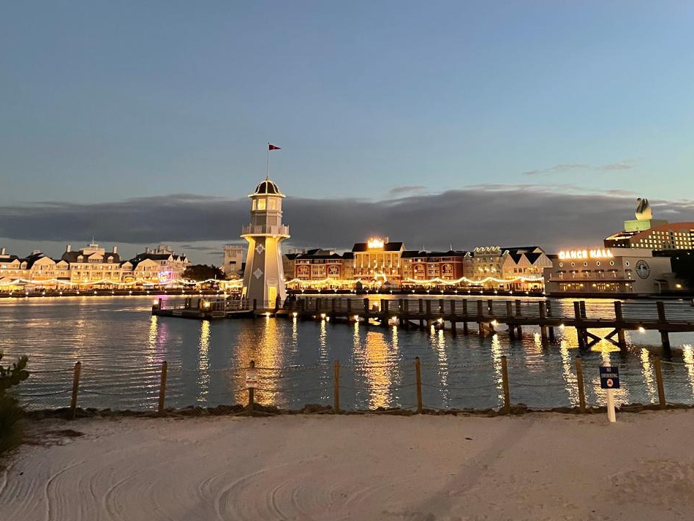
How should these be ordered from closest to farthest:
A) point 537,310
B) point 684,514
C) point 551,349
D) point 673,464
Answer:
point 684,514 < point 673,464 < point 551,349 < point 537,310

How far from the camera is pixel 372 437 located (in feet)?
30.6

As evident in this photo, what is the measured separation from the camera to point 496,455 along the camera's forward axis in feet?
26.7

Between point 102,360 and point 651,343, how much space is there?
37.6 meters

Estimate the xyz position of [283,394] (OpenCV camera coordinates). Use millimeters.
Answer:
(-2501, 5287, 16622)

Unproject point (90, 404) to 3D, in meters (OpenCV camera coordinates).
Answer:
(-9.29, 5.22, 15.32)

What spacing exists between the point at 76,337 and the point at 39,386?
2092cm

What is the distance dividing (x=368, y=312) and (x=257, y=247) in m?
15.3

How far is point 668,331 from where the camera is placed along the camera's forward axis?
87.2 ft

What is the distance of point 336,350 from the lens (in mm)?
29635

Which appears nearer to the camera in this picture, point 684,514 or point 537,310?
point 684,514

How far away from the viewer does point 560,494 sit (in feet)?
21.3

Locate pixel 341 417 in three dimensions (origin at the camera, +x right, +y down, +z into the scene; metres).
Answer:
(-0.15, 4.04, 10.87)

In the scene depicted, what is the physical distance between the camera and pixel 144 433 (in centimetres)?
962

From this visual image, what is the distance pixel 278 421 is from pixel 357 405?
4.93 meters

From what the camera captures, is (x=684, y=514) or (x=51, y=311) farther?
(x=51, y=311)

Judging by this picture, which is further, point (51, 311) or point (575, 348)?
point (51, 311)

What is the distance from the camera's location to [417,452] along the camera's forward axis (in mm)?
8394

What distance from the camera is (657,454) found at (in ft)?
26.2

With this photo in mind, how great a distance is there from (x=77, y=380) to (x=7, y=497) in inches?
210

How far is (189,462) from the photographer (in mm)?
7897

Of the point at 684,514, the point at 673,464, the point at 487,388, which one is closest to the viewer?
the point at 684,514

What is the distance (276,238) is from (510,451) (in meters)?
43.8
